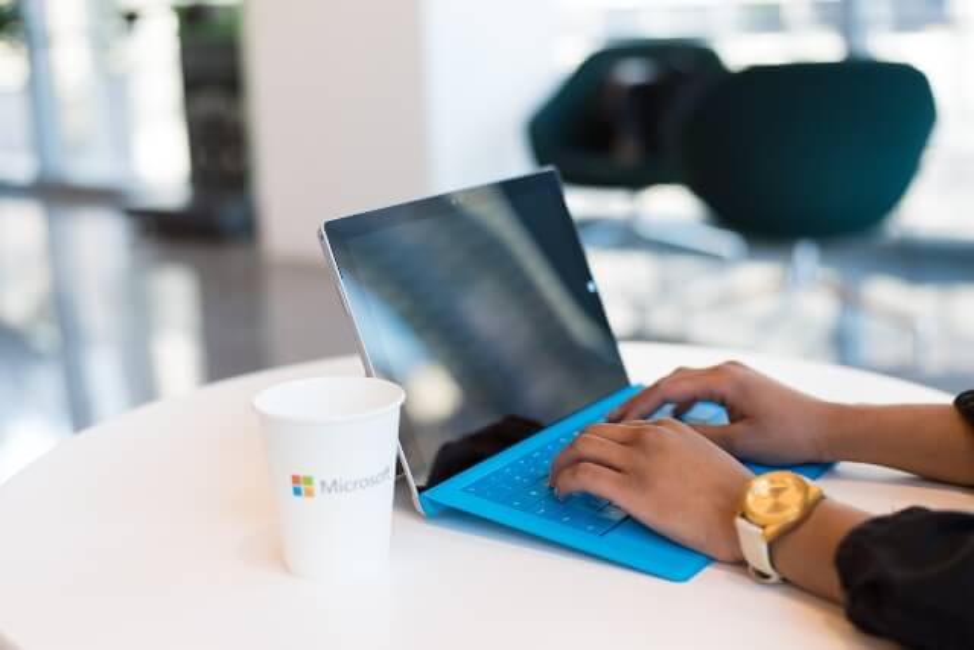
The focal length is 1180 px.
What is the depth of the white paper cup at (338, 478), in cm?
73.8
